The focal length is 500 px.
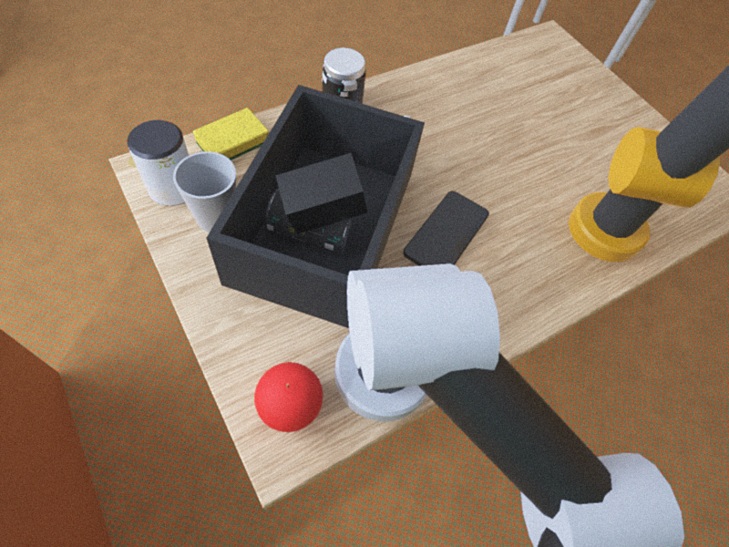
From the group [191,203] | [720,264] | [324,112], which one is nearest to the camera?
[191,203]

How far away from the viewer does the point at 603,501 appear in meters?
0.436

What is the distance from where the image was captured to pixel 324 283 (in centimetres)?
60.0

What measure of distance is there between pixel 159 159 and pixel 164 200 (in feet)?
0.291

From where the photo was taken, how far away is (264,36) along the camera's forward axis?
76.83 inches

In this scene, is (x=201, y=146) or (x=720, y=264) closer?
(x=201, y=146)

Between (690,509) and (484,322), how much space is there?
3.911 ft

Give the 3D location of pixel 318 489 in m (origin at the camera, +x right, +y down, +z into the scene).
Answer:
(-0.107, 0.500, 1.152)

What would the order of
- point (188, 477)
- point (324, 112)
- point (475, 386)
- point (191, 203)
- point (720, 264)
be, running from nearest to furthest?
point (475, 386) < point (191, 203) < point (324, 112) < point (188, 477) < point (720, 264)

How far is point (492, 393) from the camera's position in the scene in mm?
416

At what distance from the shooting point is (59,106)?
5.467 feet

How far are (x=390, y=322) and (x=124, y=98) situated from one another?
169.8cm

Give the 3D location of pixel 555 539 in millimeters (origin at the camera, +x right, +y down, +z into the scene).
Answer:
(171, 238, 445)

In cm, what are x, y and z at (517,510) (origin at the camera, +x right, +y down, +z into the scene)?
(36.0, 55.8, 117.1)

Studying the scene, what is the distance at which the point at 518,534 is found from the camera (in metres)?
1.145

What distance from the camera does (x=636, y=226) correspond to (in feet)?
2.444

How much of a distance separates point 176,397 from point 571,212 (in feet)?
3.248

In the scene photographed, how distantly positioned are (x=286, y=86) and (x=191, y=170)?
124.1 centimetres

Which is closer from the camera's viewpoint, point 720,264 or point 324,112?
point 324,112

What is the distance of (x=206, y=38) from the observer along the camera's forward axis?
6.266 ft

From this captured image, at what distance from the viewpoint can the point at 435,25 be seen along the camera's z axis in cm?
209.4

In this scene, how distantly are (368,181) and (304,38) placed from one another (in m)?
1.407
